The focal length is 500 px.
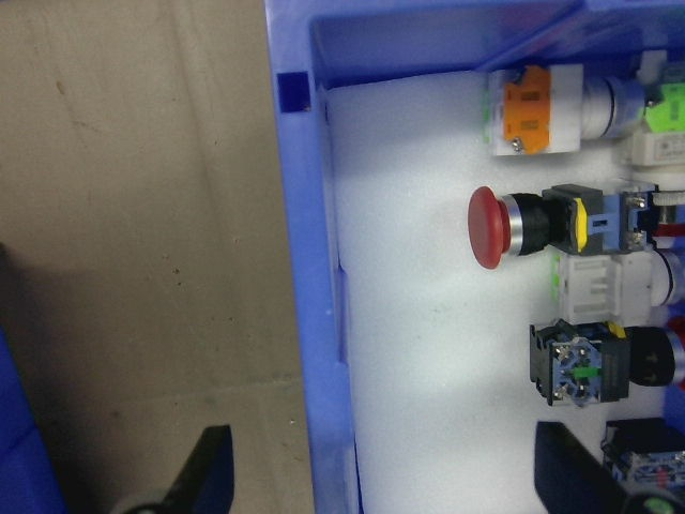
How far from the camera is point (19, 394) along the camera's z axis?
0.294 metres

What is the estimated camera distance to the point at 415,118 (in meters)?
0.249

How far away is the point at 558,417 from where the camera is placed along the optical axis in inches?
11.27

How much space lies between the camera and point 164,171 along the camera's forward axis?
0.891 feet

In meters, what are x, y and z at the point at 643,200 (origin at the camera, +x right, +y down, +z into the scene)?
(0.133, -0.025, 0.221)

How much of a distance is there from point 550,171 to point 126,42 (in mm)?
229

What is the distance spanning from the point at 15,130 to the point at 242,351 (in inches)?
6.79

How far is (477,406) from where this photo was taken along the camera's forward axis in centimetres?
28.7

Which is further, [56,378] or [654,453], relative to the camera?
[56,378]

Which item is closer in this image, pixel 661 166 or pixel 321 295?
pixel 321 295

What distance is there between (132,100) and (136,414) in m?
0.184

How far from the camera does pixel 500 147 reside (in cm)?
23.0

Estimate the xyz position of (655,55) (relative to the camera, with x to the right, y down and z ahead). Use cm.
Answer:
(13.5, -8.8, 21.5)

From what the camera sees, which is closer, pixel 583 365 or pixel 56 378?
pixel 583 365

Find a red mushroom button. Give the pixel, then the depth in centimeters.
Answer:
(487, 224), 22.5 centimeters

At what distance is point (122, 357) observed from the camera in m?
0.293

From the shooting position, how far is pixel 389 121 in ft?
0.820

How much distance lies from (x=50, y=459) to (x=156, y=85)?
0.237m
